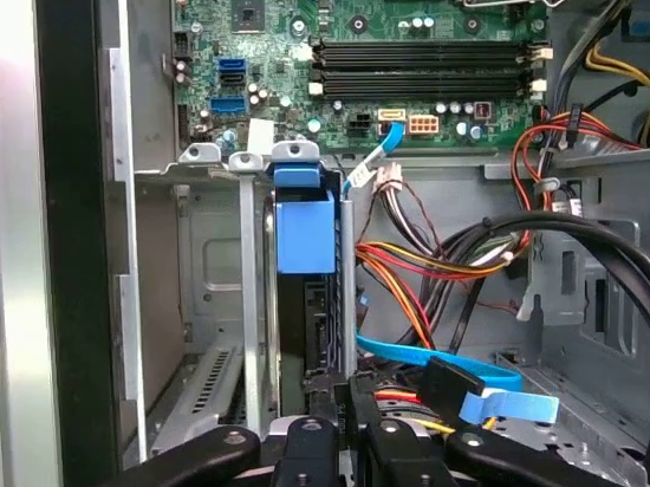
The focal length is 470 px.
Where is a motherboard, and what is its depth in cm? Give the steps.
Position in the image: (319, 38)
Edges: (174, 44), (541, 44)
Size in pixels = 541 - 174 = 367 px
True size ≈ 23.6 cm
Distance from the camera = focal length · true size / size in pixels = 470 · 23.6 / 367 = 30.2 cm
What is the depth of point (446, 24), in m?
0.31
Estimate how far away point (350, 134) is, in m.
0.31
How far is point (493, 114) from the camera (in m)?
0.31
